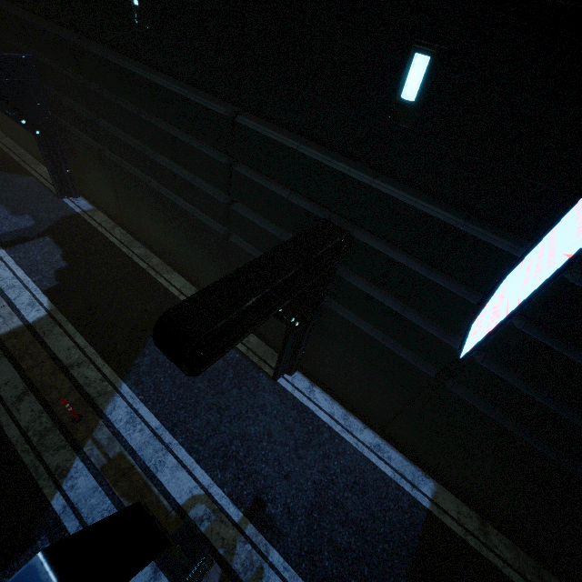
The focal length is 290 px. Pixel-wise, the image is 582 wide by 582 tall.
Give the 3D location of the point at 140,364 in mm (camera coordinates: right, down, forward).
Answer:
(-4105, 1997, 7938)

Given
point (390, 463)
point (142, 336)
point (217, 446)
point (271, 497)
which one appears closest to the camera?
point (271, 497)

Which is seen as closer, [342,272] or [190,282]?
[342,272]

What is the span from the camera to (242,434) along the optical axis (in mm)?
7176

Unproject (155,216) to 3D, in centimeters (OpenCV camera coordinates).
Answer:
(-461, -253, 993)

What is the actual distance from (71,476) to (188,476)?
2.33 metres

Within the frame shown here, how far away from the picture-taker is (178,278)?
10.4 m

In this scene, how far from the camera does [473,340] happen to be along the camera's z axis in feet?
11.1

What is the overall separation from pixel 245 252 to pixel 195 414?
427 cm

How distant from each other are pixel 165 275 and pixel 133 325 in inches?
90.5

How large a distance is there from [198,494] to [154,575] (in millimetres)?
1333

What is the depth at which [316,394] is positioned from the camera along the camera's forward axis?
8297 mm

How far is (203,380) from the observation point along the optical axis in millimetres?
7949

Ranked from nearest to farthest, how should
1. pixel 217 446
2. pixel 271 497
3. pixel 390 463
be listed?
1. pixel 271 497
2. pixel 217 446
3. pixel 390 463

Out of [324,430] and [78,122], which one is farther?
[78,122]

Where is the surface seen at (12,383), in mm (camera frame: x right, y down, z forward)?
(-6708, 2222, 7004)

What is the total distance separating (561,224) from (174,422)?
7.99 meters

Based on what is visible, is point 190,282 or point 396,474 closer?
point 396,474

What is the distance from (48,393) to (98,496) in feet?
9.16

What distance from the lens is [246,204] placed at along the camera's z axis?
21.7 ft

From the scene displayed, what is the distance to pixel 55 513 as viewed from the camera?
5551mm

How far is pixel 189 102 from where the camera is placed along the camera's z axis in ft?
20.4

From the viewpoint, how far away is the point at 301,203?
5.73m
